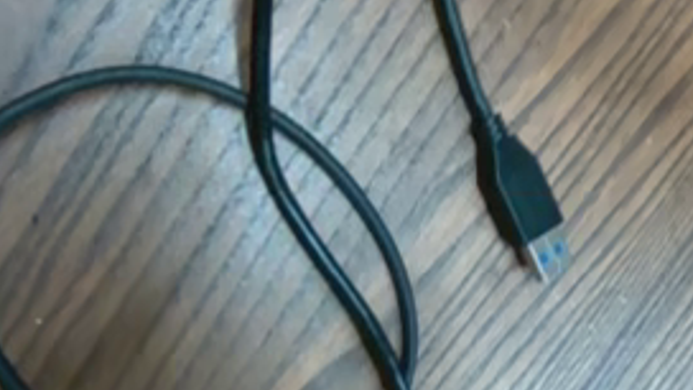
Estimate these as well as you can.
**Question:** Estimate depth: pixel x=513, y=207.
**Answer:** roughly 22.8 cm

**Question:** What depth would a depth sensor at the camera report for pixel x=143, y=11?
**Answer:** roughly 21.4 cm

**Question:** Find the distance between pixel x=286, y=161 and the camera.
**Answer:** roughly 22.0 cm

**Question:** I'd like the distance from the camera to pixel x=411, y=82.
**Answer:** roughly 22.6 cm

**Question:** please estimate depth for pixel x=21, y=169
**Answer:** roughly 20.9 cm

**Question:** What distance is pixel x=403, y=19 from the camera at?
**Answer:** roughly 22.5 cm

